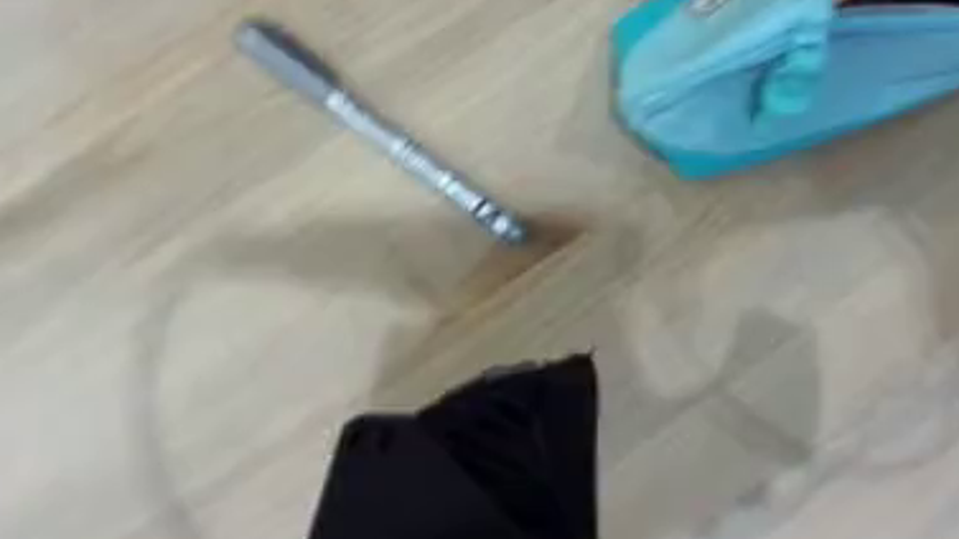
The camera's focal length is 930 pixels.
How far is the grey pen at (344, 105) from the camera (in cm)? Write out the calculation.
Actual size ~ 14.0 cm
Endpoints: (242, 23), (516, 243)
Size in pixels = sqrt((516 - 242)**2 + (243 - 23)**2) = 351 px
Depth = focal length * actual size / size in pixels = 930 * 14.0 / 351 = 37.1 cm
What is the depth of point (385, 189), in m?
0.389
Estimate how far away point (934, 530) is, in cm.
43.0
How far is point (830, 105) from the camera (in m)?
0.376
